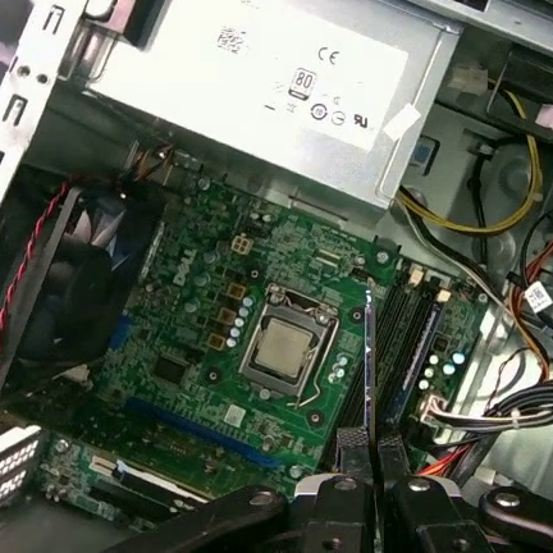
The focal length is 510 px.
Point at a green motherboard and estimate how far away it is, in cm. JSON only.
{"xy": [222, 389], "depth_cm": 34.4}
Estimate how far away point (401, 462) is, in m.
0.132
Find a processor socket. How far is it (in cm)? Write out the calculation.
Position in the image: (296, 328)
Edges: (273, 391), (307, 297)
Apparent span = sqrt((307 - 273)^2 + (391 - 297)^2) = 100 px
Actual span ≈ 6.6 cm
Depth = focal length * actual span / apparent span = 510 * 6.6 / 100 = 33.7 cm
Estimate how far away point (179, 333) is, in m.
0.345
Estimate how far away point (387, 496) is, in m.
0.118
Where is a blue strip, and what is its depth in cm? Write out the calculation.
Position in the image: (136, 405)
Edges: (127, 402), (280, 465)
Apparent span = sqrt((280 - 127)^2 + (465 - 402)^2) = 165 px
Actual span ≈ 11.0 cm
Depth = focal length * actual span / apparent span = 510 * 11.0 / 165 = 34.0 cm
